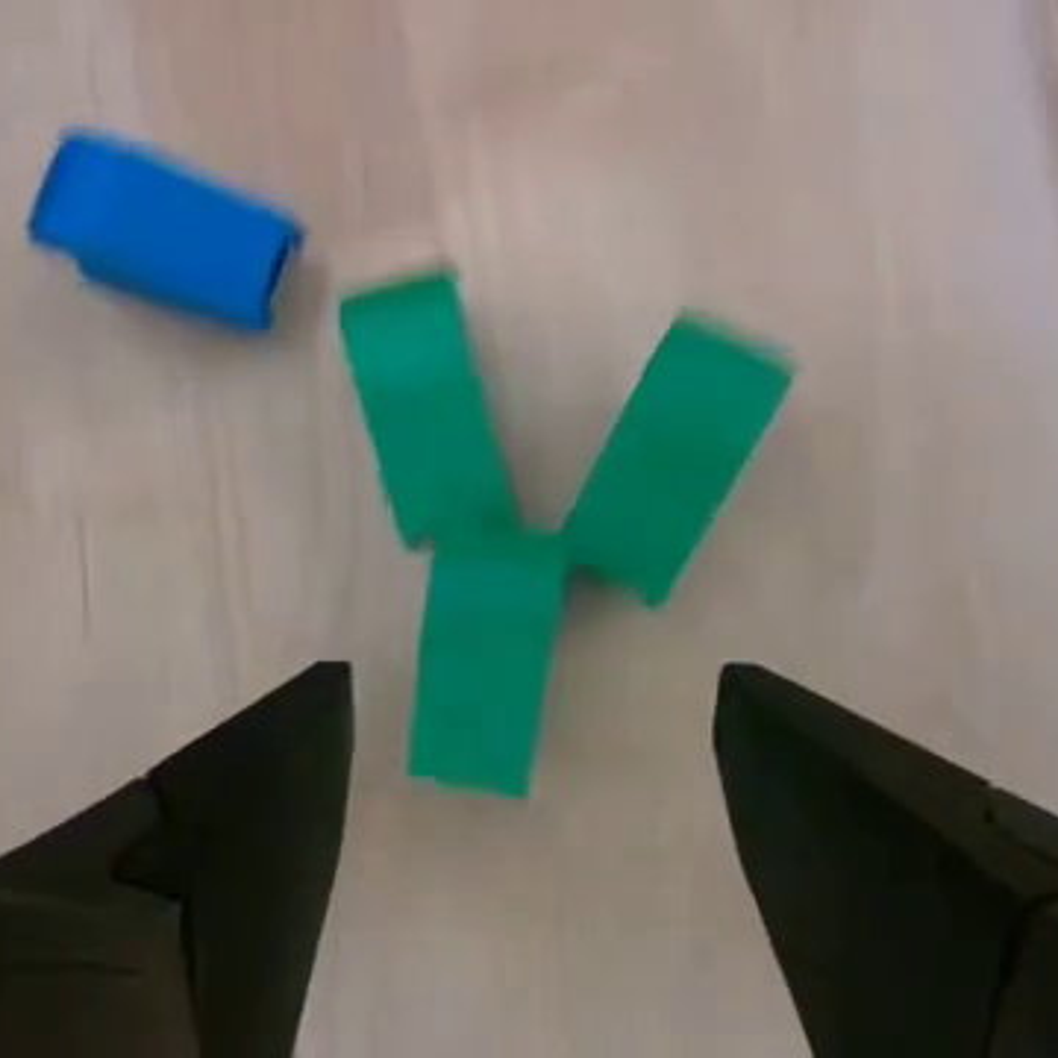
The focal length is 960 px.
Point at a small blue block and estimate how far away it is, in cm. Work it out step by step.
Location: (171, 236)
Edges: (42, 185), (280, 270)
Span in pixels = √((280 - 42)² + (270 - 185)²) = 253 px
Physical span ≈ 3.9 cm
Distance = focal length × physical span / span in pixels = 960 × 3.9 / 253 = 14.8 cm
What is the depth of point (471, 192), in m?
0.157
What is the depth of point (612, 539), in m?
0.129
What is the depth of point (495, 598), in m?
0.128
